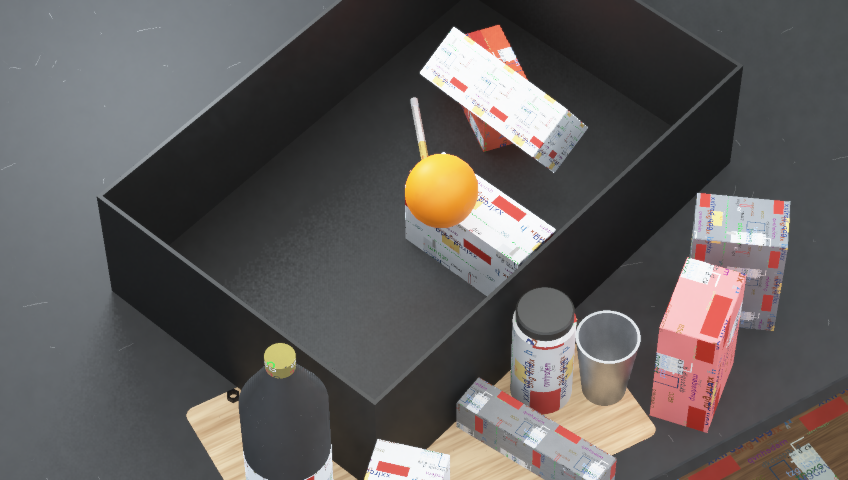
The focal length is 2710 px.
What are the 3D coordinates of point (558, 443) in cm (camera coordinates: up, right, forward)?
(-21.2, 14.0, 282.9)

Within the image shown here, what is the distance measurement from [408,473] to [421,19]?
705 millimetres

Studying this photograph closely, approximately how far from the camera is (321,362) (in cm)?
274.5

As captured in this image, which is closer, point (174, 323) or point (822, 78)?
point (174, 323)

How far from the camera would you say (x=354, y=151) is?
312.6cm

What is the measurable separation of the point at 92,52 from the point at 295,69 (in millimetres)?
307

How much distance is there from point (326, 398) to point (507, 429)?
0.28 metres

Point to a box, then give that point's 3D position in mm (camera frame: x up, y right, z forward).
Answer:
(504, 99), at (153, 88, 2964)

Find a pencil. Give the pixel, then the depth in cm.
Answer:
[419, 128], 313.6 cm

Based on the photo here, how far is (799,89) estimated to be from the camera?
3185 mm

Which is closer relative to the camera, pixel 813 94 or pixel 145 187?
pixel 145 187

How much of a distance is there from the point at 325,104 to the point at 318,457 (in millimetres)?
608

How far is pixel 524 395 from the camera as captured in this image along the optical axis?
113.54 inches

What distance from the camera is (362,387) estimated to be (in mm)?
2927

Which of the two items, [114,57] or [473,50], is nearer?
[473,50]

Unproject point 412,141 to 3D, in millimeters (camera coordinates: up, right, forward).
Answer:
(114, -13, 3135)

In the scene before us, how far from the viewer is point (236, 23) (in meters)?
3.25

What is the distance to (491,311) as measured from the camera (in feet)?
9.23

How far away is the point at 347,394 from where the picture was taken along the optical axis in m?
2.74
